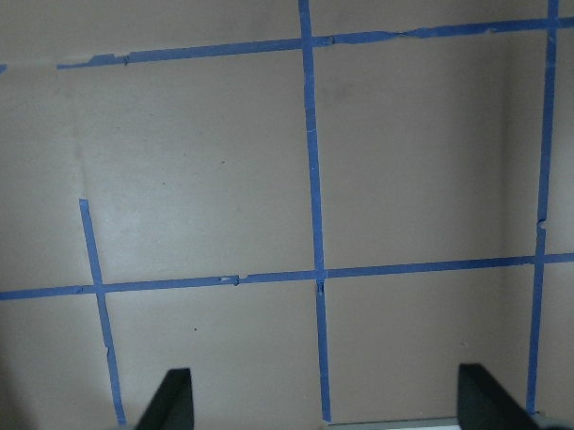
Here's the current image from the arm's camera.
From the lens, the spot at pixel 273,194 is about 0.459 meters away.
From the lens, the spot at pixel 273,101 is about 0.439 meters away.
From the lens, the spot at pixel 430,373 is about 0.501 meters away.
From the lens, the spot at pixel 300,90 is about 0.436 meters away.
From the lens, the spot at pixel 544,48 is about 0.422 meters away.
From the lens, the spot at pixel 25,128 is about 0.450 meters away.
